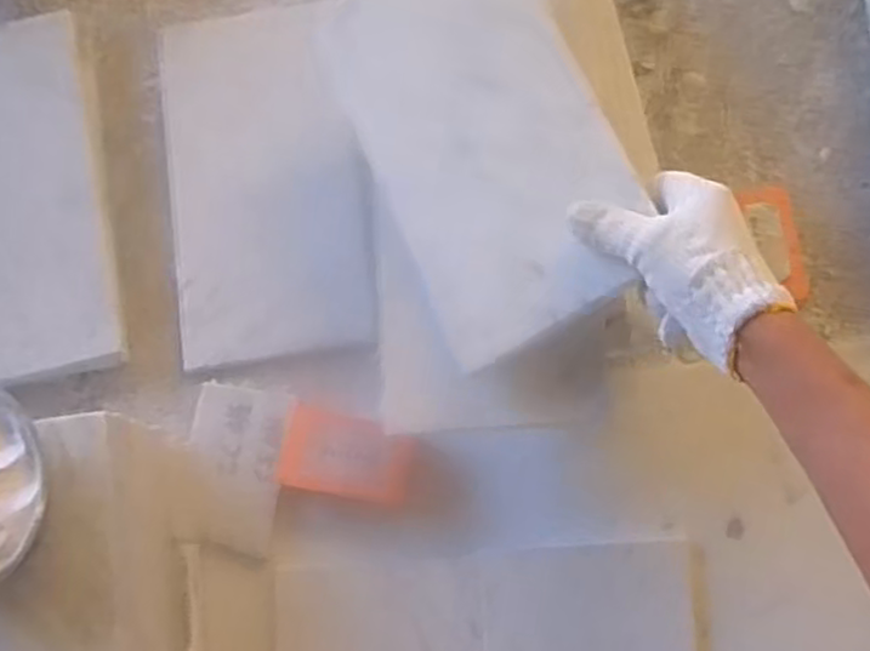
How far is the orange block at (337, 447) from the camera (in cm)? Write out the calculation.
Opposite edges: (281, 442), (414, 467)
True size ≈ 9.9 cm
Apparent size = sqrt((414 - 281)^2 + (467 - 442)^2) = 135 px
Focal length ≈ 820 px
Depth = focal length * true size / apparent size = 820 * 9.9 / 135 = 60.1 cm
